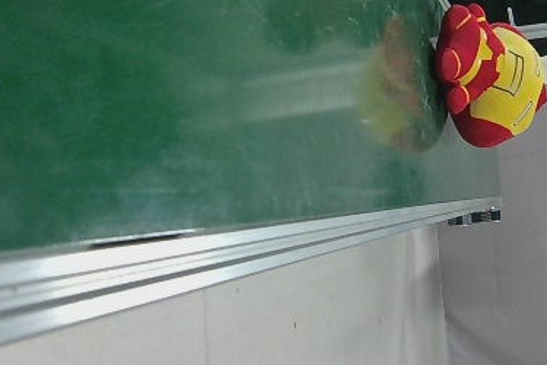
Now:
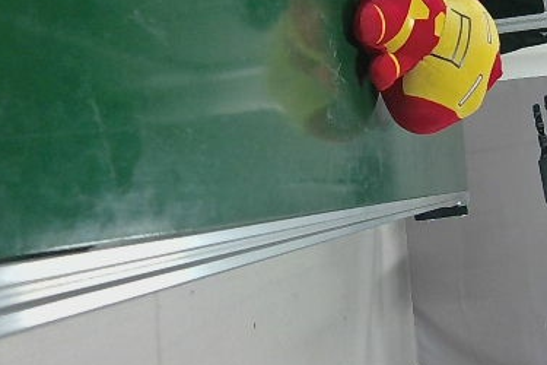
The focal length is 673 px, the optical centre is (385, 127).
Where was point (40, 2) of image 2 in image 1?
[138, 6]
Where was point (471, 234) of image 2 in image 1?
[503, 239]
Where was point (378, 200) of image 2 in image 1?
[421, 202]
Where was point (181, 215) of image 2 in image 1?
[253, 209]
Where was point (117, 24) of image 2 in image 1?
[200, 27]
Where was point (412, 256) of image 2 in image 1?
[443, 261]
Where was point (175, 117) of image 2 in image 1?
[248, 116]
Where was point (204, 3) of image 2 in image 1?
[271, 8]
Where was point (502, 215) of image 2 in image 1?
[534, 220]
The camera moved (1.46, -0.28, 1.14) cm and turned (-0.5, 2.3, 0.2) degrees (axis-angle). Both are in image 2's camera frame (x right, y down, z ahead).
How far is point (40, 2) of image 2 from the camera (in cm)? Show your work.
In image 1: (138, 6)
Lens distortion: small
With the camera's turn undone = (138, 6) rotated by (0.5, -2.3, -0.2) degrees = (106, -1)
Shift in x = 106 - 40 = 66 px
Pixels from centre = 106 - 385 = -279 px
Depth = (focal length · move right - pixels from centre · move ahead) / shift = (673 · 1.46 - (-279) · 1.14) / 66 = (982.58 - (-318.06)) / 66 = 1300.64 / 66 = 19.7 cm
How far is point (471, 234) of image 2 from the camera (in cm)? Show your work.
In image 1: (503, 239)
Lens distortion: small
With the camera's turn undone = (503, 239) rotated by (0.5, -2.3, -0.2) degrees = (476, 232)
Shift in x = 476 - 471 = 5 px, too small to triangulate
Depth ≈ 171.9 cm
